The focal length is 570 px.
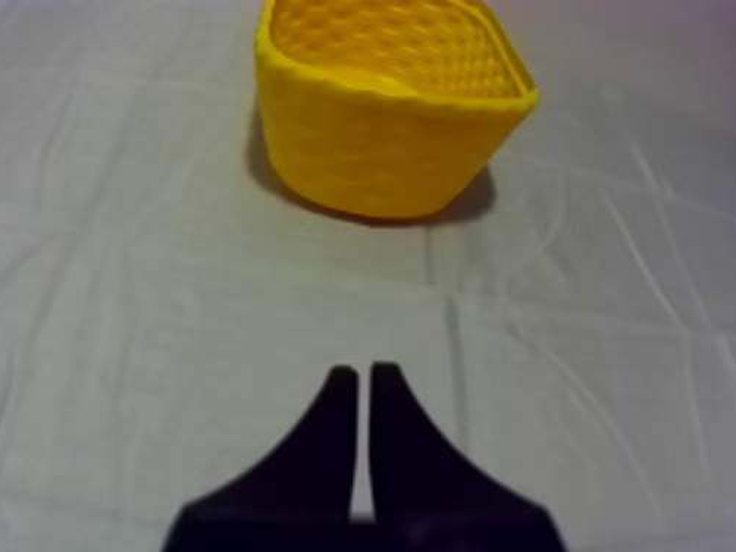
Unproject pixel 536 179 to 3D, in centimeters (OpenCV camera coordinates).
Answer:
(13.8, -7.9, 45.1)

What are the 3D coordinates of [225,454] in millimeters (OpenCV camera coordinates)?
(-67, 83, 251)

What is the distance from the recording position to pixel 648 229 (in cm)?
44.9

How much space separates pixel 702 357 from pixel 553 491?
0.182m

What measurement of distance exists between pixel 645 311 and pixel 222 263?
0.959ft

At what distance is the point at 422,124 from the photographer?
0.304 m

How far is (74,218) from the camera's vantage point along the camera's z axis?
12.54 inches

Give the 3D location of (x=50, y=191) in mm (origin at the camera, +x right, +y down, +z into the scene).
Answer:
(-206, -55, 327)

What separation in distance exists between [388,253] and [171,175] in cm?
15.3

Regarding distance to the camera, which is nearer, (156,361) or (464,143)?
(156,361)

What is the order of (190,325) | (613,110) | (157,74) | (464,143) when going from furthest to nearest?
(613,110), (157,74), (464,143), (190,325)

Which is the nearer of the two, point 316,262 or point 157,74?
point 316,262

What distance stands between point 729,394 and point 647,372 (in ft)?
0.258

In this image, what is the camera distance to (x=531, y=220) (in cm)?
41.3

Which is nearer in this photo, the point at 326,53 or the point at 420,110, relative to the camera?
the point at 420,110

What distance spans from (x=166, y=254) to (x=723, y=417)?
0.379m

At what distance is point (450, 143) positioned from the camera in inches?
12.55

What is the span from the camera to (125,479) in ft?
0.756

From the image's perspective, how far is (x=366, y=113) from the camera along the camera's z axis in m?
0.298

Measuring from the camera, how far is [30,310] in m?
0.272

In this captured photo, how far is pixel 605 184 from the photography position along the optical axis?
1.562ft

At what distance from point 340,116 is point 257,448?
6.97 inches

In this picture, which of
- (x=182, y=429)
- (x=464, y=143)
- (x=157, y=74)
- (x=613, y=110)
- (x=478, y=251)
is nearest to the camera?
(x=182, y=429)
